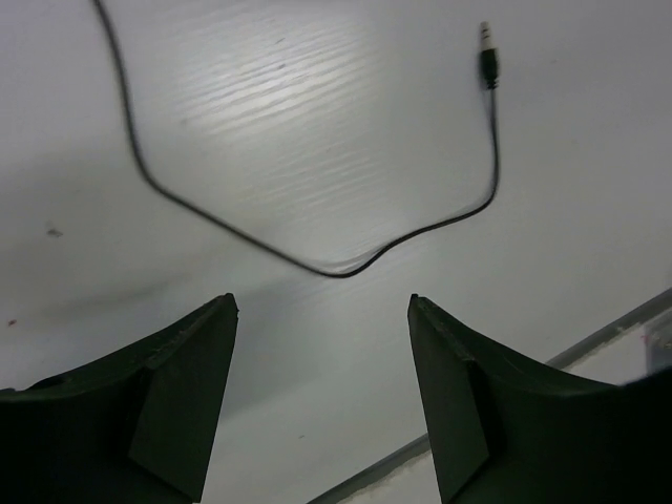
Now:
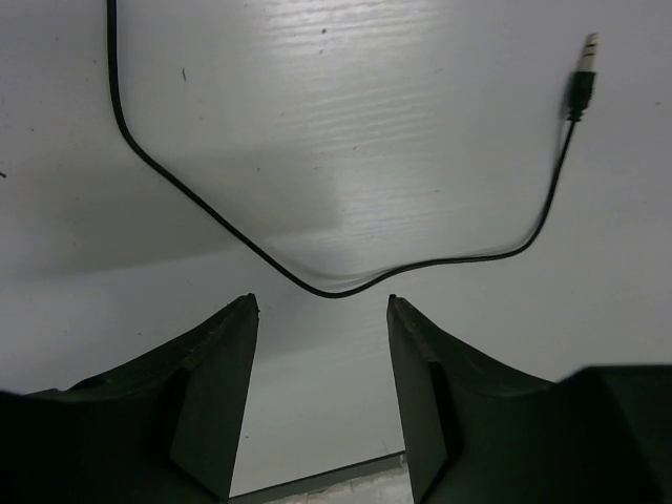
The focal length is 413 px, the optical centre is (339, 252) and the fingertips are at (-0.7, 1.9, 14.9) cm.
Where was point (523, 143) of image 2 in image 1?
[459, 116]
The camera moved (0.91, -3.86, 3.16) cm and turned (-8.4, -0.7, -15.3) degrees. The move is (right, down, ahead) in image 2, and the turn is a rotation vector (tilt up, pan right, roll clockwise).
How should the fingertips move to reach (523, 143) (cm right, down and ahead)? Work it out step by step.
Match in image 1: (459, 116)
Lens distortion: small
Without the rotation = (459, 116) rotated by (8.4, 0.7, 15.3) degrees = (513, 86)
Disparity in y = 86 − 143 = -57 px
Pixels from centre = 86 − 252 = -166 px
Depth = (focal length × move down − pixels from centre × move ahead) / disparity = (413 × (-3.86) − (-166) × 3.16) / (-57) = (-1594.18 − (-524.56)) / (-57) = -1069.62 / (-57) = 18.8 cm
Right of the camera = (x − centre x) × depth / focal length = (523 − 339) × 18.8 / 413 = 8.4 cm
Down from the camera = (y − centre y) × depth / focal length = (143 − 252) × 18.8 / 413 = -5.0 cm
Offset = (right, down, depth) − fingertips = (8.4, -5.0, 18.8) − (-0.7, 1.9, 14.9) = (9.1, -6.9, 3.9) cm
Would the fingertips close on that exact spot? no
